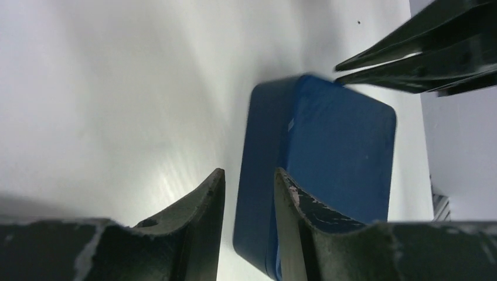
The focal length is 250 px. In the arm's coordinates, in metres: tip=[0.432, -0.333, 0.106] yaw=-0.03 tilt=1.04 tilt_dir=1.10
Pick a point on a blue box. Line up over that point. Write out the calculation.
Blue box: at (320, 134)
Where the gripper would land: (192, 164)
Gap right in the image ≈ 0.092 m
Gap up in the image ≈ 0.026 m
Image right, in the arm's axes = (cos(yaw), sin(yaw)) = (cos(-0.03), sin(-0.03)) = (1.000, -0.030)
Image up, in the arm's axes = (-sin(yaw), cos(yaw)) = (0.030, 1.000)
Move = gap right * image right + gap up * image up = 0.092 * (1.000, -0.030) + 0.026 * (0.030, 1.000) = (0.093, 0.023) m
Target = tip + move = (0.432, -0.333) + (0.093, 0.023) = (0.525, -0.310) m
Distance to move = sqrt(0.093^2 + 0.023^2) = 0.096 m
Lined up before the move (within 0.02 m)? 0.096 >= 0.02, so no
